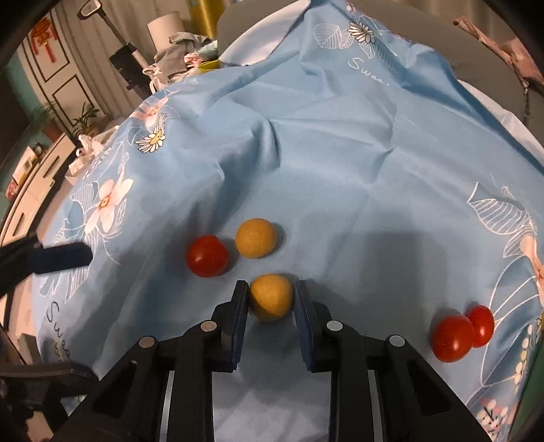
camera-to-point column 173, row 314 distance: 124 mm.
closest to lens, the red tomato at column 206, row 255 or the yellow round fruit at column 271, row 299: The yellow round fruit.
true distance the red tomato at column 206, row 255 to the blue flowered cloth at column 340, row 170: 120 mm.
lens-to-blue flowered cloth at column 340, row 170 distance: 158 mm.
viewer distance to point column 126, row 323: 98 mm.
depth at point column 388, row 190: 145 mm.
